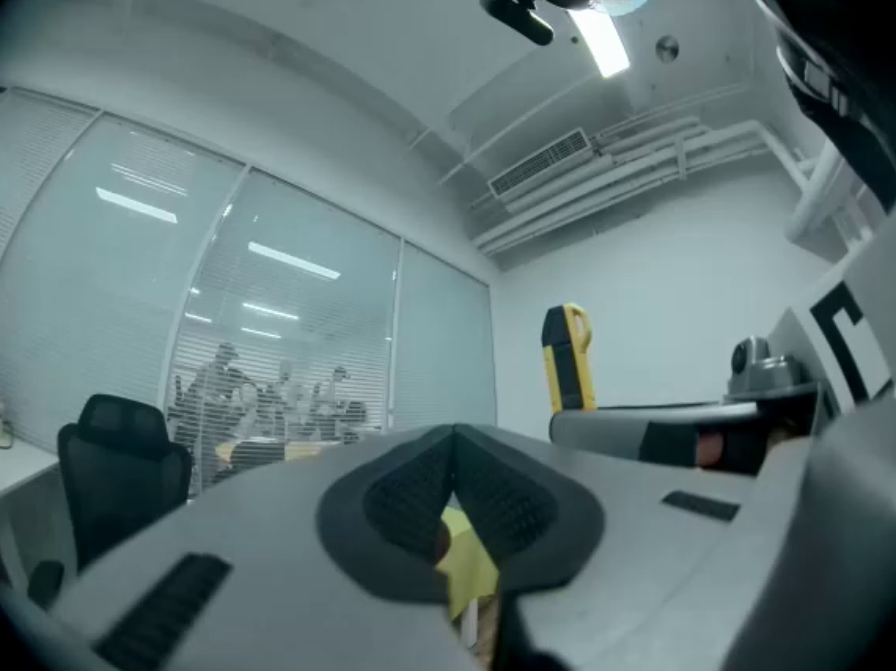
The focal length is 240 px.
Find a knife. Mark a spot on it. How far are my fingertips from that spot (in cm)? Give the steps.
Where the fingertips would meet: pixel (467, 419), depth ≈ 11.0 cm
Knife: pixel (566, 368), depth ≈ 13.2 cm
Forward = object depth - fingertip depth = 13.2 - 11.0 = 2.2 cm
Right of the fingertips ≈ 6.2 cm
Down from the fingertips ≈ -1.9 cm
Total distance = √(forward² + right² + down²) = √(2.2² + 6.2² + (-1.9)²) = 6.8 cm
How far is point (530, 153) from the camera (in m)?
1.999
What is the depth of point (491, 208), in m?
2.548
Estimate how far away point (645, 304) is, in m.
1.572
